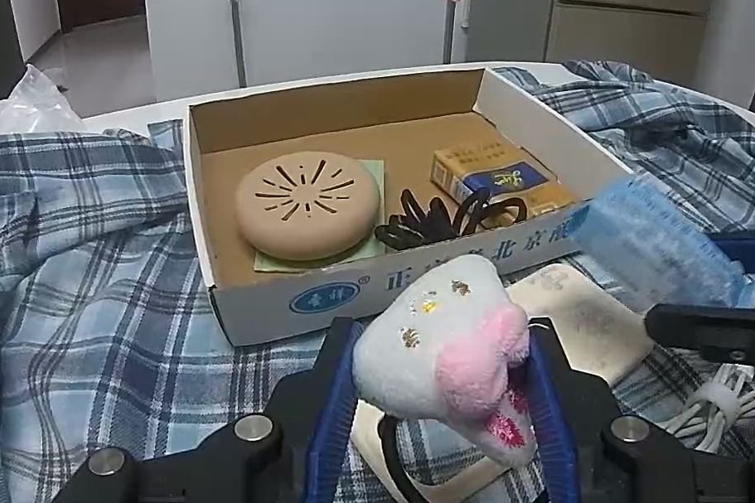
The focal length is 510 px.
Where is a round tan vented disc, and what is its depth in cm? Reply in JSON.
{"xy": [302, 206], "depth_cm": 26.2}
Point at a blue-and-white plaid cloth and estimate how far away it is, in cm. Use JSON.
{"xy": [12, 311], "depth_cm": 19.1}
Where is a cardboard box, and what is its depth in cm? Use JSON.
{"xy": [394, 121], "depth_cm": 39.5}
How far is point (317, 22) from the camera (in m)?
1.345
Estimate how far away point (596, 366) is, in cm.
20.8
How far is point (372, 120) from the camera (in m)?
0.385
